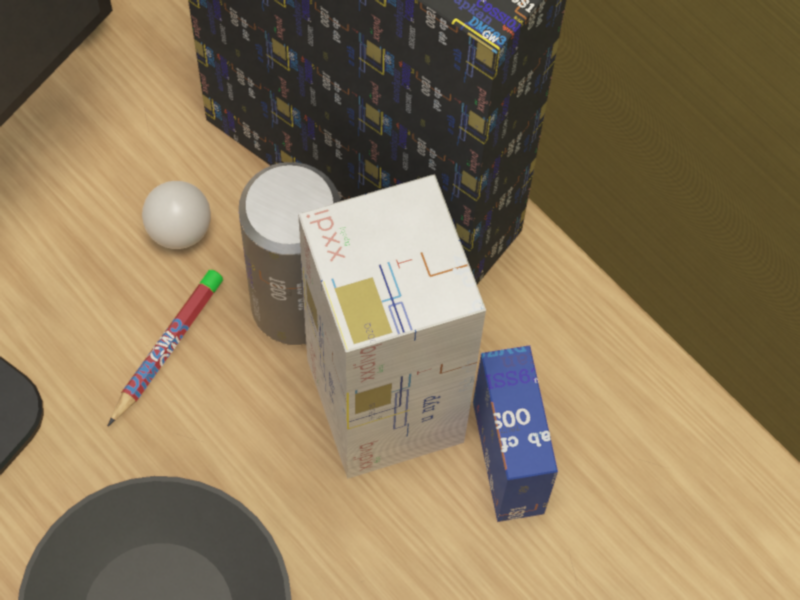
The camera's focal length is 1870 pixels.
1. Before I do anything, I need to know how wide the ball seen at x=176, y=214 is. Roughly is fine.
4 cm
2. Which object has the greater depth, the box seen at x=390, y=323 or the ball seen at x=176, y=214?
The ball
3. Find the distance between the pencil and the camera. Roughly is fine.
106 cm
